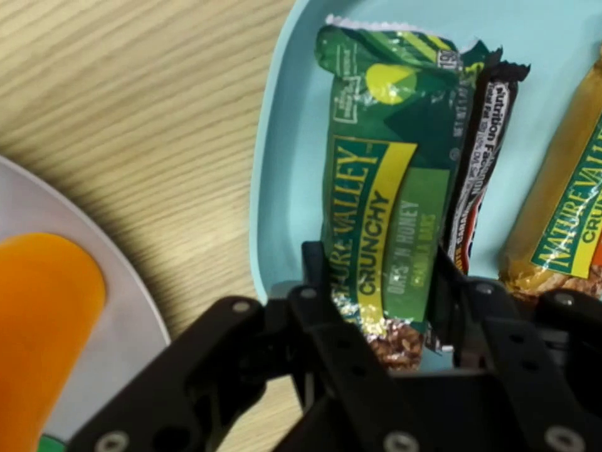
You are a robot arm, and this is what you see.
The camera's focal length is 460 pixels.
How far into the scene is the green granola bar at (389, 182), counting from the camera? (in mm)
Estimated at 142 mm.
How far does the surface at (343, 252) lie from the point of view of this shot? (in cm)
Around 15.1 cm.
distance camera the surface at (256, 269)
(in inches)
Maybe 7.9 in.
